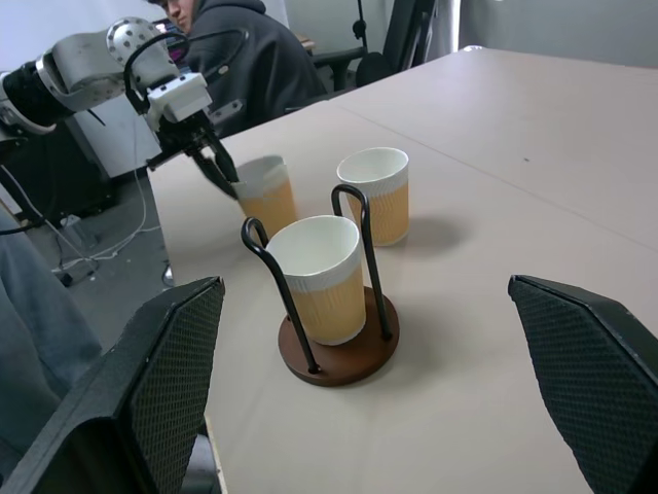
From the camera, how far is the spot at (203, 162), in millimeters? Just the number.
433
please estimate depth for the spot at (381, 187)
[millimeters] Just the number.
378
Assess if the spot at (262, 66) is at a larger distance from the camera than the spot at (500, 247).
yes
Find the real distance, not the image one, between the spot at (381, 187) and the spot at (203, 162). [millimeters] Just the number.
194
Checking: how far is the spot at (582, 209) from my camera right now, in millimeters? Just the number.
405
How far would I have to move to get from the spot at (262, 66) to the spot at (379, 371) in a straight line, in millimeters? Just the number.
1097
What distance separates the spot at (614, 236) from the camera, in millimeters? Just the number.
366
